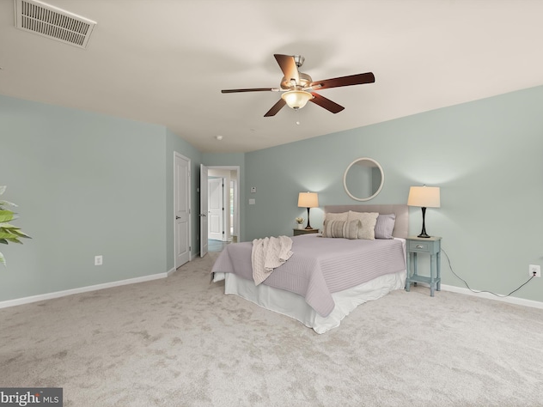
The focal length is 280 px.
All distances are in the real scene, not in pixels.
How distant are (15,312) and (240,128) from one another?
3506mm

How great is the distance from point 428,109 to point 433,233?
160 cm

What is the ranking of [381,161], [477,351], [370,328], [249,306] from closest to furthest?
[477,351]
[370,328]
[249,306]
[381,161]

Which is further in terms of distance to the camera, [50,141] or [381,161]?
[381,161]

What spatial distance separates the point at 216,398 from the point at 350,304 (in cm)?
168

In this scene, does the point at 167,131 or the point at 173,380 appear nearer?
the point at 173,380

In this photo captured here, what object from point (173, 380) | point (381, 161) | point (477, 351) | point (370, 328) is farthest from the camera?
point (381, 161)

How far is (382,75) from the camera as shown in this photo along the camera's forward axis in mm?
2675

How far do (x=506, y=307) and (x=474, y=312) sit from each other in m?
0.43

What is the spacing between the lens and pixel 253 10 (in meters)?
1.77

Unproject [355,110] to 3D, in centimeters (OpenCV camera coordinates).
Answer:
(107, -120, 366)

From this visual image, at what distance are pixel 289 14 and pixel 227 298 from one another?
280 centimetres

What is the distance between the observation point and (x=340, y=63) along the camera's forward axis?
7.95 ft

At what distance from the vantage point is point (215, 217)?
8799 millimetres

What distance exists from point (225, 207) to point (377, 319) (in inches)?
253

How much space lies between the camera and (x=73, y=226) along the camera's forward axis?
357cm

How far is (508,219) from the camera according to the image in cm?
316

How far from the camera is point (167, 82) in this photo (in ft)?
9.12

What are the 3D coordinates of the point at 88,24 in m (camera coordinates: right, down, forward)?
(-1.22, -1.19, 1.89)

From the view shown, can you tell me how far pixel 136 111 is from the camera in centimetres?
363

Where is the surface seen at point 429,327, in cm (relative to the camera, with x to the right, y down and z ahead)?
(138, 108, 249)

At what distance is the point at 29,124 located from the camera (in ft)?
10.7

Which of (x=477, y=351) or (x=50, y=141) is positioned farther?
(x=50, y=141)
